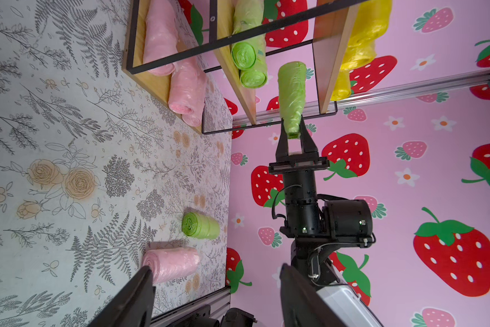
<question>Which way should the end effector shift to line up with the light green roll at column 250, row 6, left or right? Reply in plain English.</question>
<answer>To line up with the light green roll at column 250, row 6, the gripper must shift right.</answer>
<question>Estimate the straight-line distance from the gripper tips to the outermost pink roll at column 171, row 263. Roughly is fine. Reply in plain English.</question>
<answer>From the end effector fingertips to the outermost pink roll at column 171, row 263 it is 28 cm.</answer>
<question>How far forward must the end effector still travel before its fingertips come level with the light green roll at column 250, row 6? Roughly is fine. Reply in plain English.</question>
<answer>Projected onto the approach axis, the distance from the fingertips to the light green roll at column 250, row 6 comes to 34 cm.</answer>
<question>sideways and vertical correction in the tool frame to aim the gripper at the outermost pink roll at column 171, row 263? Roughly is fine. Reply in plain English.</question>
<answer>To center the outermost pink roll at column 171, row 263 on the tool axis, the gripper moves 9 cm left and 21 cm down.</answer>
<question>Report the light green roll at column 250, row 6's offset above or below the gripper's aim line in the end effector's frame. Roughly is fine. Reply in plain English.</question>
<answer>In the gripper's own frame, the light green roll at column 250, row 6's up/down displacement from the approach line is 17 cm up.</answer>
